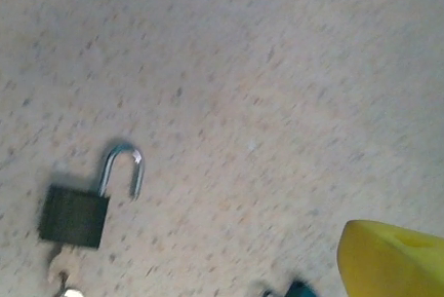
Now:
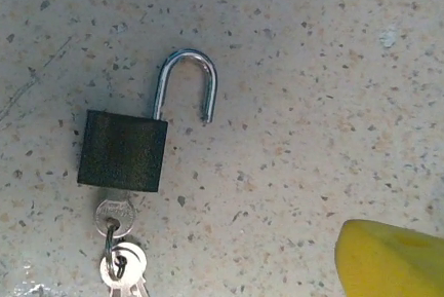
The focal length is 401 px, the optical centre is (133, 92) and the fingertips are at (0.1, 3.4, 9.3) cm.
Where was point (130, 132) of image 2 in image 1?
[83, 202]
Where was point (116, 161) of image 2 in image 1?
[72, 224]
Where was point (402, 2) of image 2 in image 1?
[258, 124]
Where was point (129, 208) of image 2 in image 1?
[75, 262]
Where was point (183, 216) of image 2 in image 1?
[112, 270]
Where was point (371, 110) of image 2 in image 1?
[239, 195]
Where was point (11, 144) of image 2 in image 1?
out of view
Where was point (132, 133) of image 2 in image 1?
[84, 202]
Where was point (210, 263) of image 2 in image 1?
out of view
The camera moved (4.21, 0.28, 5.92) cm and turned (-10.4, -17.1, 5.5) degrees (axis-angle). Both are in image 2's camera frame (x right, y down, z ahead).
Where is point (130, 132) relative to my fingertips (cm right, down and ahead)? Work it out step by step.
Same point in image 1: (83, 202)
Lens distortion: small
Without the rotation = (83, 202) rotated by (10.4, 17.1, -5.5) degrees = (211, 125)
Shift in x = 211 - 130 = 81 px
Pixels from centre = 211 - 133 = 78 px
Depth = (focal length * move right - pixels from centre * move ahead) / shift = (401 * 4.21 - 78 * 5.92) / 81 = (1688.21 - 461.76) / 81 = 1226.45 / 81 = 15.1 cm
Right of the camera = (x - centre x) * depth / focal length = (130 - 133) * 15.1 / 401 = -0.1 cm
Down from the camera = (y - centre y) * depth / focal length = (132 - 92) * 15.1 / 401 = 1.5 cm
Offset = (right, down, depth) - fingertips = (-0.1, 1.5, 15.1) - (0.1, 3.4, 9.3) = (-0.2, -1.9, 5.8) cm
Between the fingers? no
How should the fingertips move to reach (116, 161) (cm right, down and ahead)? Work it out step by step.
Same point in image 1: (72, 224)
Lens distortion: small
Without the rotation = (72, 224) rotated by (10.4, 17.1, -5.5) degrees = (202, 146)
Shift in x = 202 - 116 = 86 px
Pixels from centre = 202 - 133 = 69 px
Depth = (focal length * move right - pixels from centre * move ahead) / shift = (401 * 4.21 - 69 * 5.92) / 86 = (1688.21 - 408.48) / 86 = 1279.73 / 86 = 14.9 cm
Right of the camera = (x - centre x) * depth / focal length = (116 - 133) * 14.9 / 401 = -0.6 cm
Down from the camera = (y - centre y) * depth / focal length = (161 - 92) * 14.9 / 401 = 2.6 cm
Offset = (right, down, depth) - fingertips = (-0.6, 2.6, 14.9) - (0.1, 3.4, 9.3) = (-0.7, -0.8, 5.6) cm
Between the fingers? no
